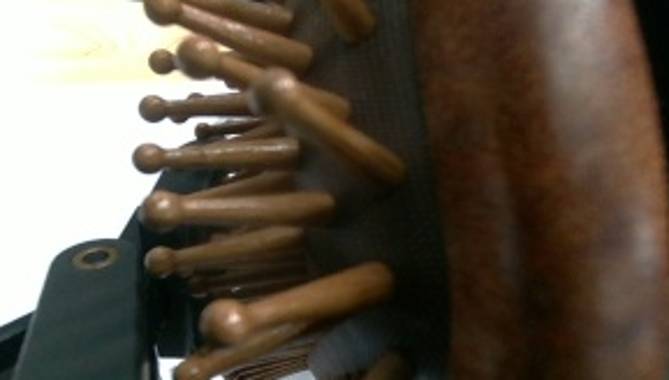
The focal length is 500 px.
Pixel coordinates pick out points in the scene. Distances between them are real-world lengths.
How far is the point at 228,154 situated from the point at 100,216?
0.569ft

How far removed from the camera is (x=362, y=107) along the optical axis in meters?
0.075

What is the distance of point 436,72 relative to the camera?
0.184 feet

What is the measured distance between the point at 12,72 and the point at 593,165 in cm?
31.6

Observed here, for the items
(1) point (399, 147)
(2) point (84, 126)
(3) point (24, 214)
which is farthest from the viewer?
(2) point (84, 126)

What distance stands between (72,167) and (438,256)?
0.230 meters

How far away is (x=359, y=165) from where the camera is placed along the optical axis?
0.069 metres

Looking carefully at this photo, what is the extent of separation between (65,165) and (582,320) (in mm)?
249

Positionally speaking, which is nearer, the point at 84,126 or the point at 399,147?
the point at 399,147

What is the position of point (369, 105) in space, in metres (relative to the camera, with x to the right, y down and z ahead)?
(0.005, -0.012, 0.073)

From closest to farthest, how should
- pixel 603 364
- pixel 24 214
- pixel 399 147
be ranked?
1. pixel 603 364
2. pixel 399 147
3. pixel 24 214

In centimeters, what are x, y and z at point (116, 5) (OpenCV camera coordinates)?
(-16.0, -13.5, 36.6)

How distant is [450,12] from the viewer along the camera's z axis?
0.054 m

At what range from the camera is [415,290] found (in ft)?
0.222

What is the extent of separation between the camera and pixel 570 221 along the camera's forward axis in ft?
0.155

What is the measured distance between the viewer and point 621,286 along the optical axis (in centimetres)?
4.6

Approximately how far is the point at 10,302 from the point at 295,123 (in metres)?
0.181

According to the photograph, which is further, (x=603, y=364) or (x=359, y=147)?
(x=359, y=147)

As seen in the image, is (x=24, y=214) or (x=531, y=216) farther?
(x=24, y=214)

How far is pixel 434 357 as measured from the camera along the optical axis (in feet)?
0.215

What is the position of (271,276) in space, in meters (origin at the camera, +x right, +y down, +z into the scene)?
(-0.012, 0.016, 0.091)

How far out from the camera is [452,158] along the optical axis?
0.055 metres
